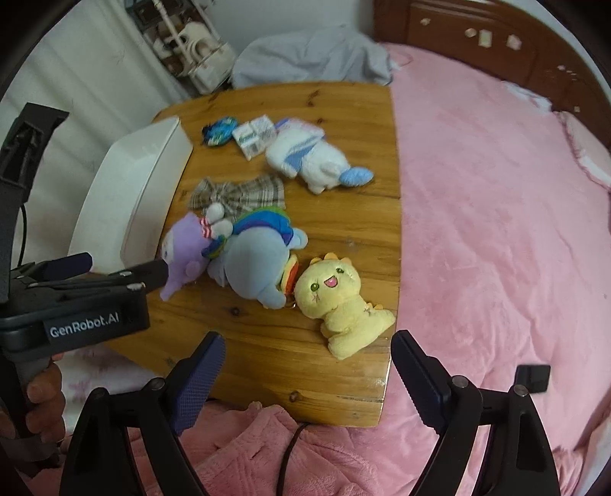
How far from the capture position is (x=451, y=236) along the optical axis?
512mm

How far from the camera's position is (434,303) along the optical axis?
0.488m

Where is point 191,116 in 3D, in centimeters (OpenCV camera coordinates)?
(-28.5, -35.6, 44.7)

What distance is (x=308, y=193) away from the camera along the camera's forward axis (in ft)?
1.142

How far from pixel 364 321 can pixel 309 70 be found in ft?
2.490

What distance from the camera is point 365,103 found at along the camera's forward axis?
16.01 inches

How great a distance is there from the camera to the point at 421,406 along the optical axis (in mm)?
73

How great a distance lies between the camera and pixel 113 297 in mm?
80

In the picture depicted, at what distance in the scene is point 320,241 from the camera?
325 millimetres

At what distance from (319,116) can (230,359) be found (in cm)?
45.4

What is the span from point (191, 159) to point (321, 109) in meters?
0.284

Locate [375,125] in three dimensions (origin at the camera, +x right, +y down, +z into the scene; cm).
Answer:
(13.3, -26.0, 38.4)

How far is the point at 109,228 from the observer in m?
0.384

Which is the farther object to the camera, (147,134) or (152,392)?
(147,134)

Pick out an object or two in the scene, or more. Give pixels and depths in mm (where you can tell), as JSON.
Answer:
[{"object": "pink blanket", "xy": [496, 228], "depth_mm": 483}, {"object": "purple plush", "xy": [183, 251], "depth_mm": 270}, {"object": "table", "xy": [267, 355], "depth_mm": 286}, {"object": "wooden headboard", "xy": [477, 41]}, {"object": "yellow plush", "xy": [336, 301], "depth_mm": 251}]

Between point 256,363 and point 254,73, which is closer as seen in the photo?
point 256,363

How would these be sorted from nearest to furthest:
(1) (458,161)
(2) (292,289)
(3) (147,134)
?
(2) (292,289) → (3) (147,134) → (1) (458,161)

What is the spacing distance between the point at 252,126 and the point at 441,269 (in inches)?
20.17
